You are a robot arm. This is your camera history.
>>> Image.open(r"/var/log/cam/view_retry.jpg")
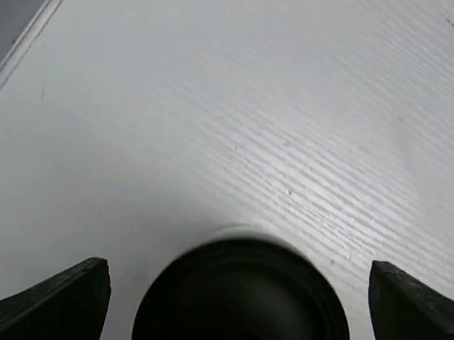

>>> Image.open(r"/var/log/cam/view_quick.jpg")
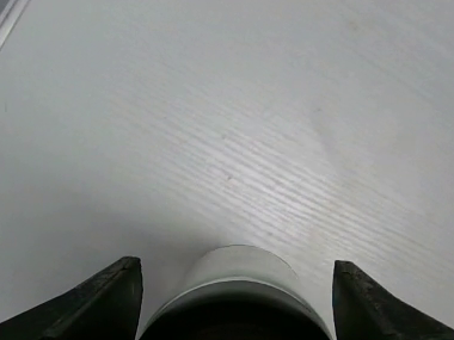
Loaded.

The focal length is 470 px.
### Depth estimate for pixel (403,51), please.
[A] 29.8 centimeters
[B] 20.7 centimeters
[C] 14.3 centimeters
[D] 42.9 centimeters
[A] 29.8 centimeters

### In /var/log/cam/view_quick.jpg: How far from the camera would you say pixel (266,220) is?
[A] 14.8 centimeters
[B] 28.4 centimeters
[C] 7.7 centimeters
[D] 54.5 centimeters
[B] 28.4 centimeters

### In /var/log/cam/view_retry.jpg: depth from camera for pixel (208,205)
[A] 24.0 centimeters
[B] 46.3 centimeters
[A] 24.0 centimeters

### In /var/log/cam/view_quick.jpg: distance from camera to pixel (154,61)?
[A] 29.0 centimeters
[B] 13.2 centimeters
[A] 29.0 centimeters

